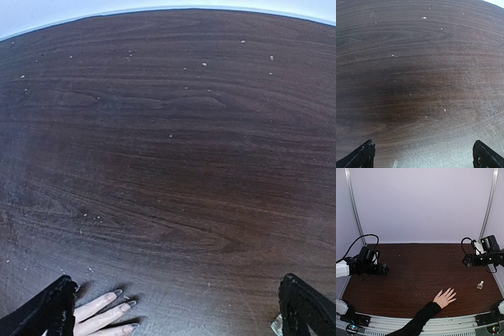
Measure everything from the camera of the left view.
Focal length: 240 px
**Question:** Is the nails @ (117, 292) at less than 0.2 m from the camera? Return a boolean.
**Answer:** False

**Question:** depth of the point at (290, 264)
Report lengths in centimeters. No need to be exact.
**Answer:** Approx. 24 cm

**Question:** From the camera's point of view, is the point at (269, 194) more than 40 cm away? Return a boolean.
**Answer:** False

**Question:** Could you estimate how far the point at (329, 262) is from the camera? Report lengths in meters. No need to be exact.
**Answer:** Approx. 0.23 m

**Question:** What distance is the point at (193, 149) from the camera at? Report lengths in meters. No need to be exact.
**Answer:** Approx. 0.31 m

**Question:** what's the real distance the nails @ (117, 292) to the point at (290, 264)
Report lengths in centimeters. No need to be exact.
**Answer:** Approx. 22 cm

